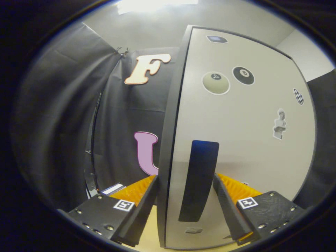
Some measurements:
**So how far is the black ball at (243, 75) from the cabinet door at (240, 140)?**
Approx. 125 mm.

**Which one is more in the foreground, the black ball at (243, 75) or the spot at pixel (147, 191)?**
The spot at pixel (147, 191).

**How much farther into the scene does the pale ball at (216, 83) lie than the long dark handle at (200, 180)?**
Approx. 23 mm.

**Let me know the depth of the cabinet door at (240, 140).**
Approx. 130 mm.

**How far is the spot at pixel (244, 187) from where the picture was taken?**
Approx. 78 mm.

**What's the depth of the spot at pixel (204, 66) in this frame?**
Approx. 155 mm.

